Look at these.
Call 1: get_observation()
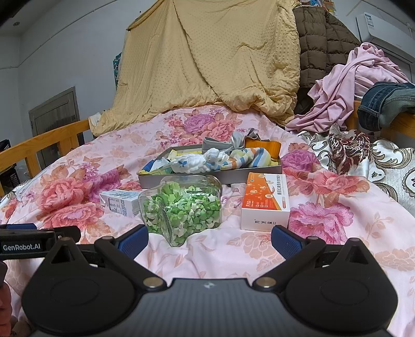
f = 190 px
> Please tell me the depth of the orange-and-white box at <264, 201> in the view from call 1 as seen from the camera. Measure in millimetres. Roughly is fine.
291 mm
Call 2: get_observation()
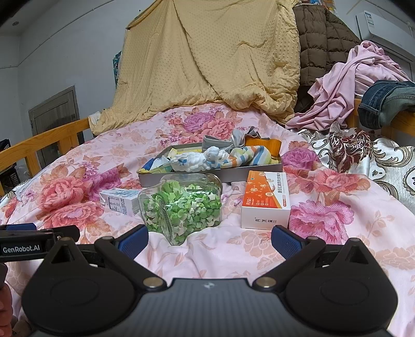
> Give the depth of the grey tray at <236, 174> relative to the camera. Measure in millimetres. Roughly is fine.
407 mm
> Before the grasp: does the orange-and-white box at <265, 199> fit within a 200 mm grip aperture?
yep
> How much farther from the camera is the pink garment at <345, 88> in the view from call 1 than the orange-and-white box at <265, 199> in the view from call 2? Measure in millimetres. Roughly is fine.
168 mm
